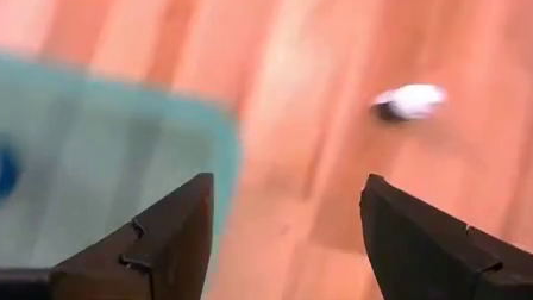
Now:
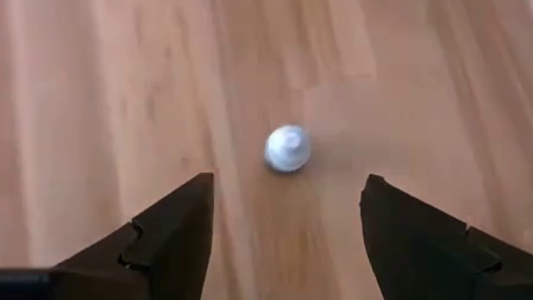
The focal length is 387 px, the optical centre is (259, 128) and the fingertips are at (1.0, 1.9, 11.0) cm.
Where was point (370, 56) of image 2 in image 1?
[485, 70]
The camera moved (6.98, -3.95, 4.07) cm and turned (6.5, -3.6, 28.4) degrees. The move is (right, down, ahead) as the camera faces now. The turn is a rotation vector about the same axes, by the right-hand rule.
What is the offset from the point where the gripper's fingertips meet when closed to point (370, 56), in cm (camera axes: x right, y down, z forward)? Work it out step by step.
Match in image 1: (485, 70)
Lens distortion: small
Without the rotation = (485, 70) rotated by (-6.5, 3.6, -28.4) degrees = (466, 4)
Shift in x = 466 - 370 = 96 px
Pixels from centre = 466 - 259 = 207 px
Depth = (focal length · move right - pixels from centre · move ahead) / shift = (387 · 6.98 - 207 · 4.07) / 96 = (2701.26 - 842.49) / 96 = 1858.77 / 96 = 19.4 cm
Right of the camera = (x - centre x) · depth / focal length = (370 - 259) · 19.4 / 387 = 5.6 cm
Down from the camera = (y - centre y) · depth / focal length = (56 - 128) · 19.4 / 387 = -3.6 cm
From the fingertips = (right, down, depth) - fingertips = (5.6, -3.6, 19.4) - (1.0, 1.9, 11.0) = (4.6, -5.5, 8.4) cm
Would closing now pinch that exact spot? no
